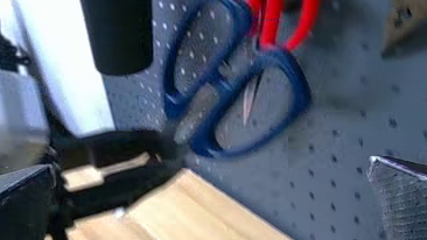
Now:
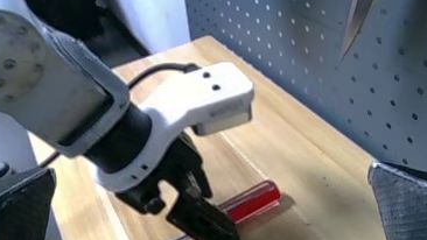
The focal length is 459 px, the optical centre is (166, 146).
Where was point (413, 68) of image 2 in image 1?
[303, 152]
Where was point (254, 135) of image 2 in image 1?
[175, 224]
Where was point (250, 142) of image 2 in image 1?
[171, 231]
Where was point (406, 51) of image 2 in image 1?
[295, 138]
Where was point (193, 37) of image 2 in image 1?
hidden
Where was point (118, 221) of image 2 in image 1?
out of view
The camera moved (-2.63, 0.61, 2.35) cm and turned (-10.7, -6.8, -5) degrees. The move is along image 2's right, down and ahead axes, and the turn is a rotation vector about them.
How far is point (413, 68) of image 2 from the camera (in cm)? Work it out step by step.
Match in image 1: (303, 152)
Lens distortion: too large to triangulate
Depth by eye ≈ 36.5 cm
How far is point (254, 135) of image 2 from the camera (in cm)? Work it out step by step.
Match in image 1: (175, 224)
Lens distortion: small
Without the rotation = (175, 224) rotated by (10.7, 6.8, 5) degrees = (226, 141)
Parallax in x = 226 - 254 = -28 px
Pixels from centre = 226 - 166 = 60 px
Depth = (focal length * move right - pixels from centre * move ahead) / parallax = (459 * (-2.63) - 60 * 2.35) / (-28) = (-1207.17 - 141) / (-28) = -1348.17 / (-28) = 48.1 cm
